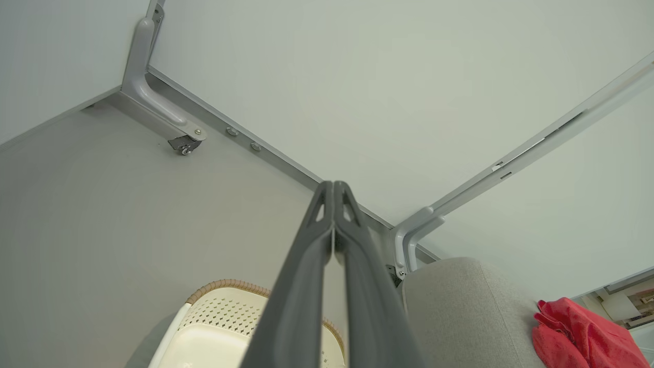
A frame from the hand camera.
depth of pixel (592, 327): 43 centimeters
sensor-to-pixel (293, 45) distance: 57 centimeters
pixel (269, 232) or pixel (64, 154) nearer camera: Pixel (64, 154)
pixel (215, 203) depth estimate: 61 centimeters
